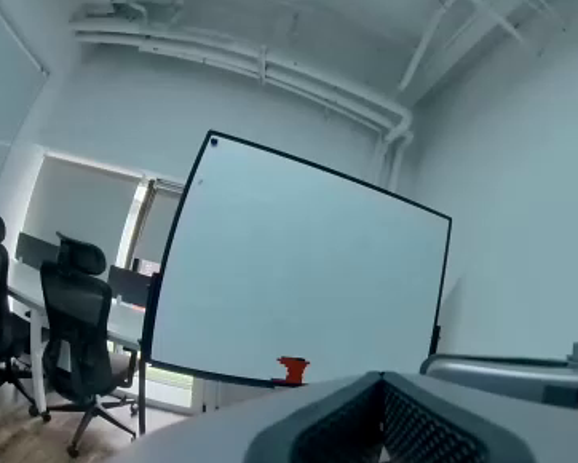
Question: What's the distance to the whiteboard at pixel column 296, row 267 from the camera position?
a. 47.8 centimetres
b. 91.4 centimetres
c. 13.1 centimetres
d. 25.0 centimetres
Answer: b.

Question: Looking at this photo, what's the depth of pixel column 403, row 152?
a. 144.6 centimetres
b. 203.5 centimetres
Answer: b.

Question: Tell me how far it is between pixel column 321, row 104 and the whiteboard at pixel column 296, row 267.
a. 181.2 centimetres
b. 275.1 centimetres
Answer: a.

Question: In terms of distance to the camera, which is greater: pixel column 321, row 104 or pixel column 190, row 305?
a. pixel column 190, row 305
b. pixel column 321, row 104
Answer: b.

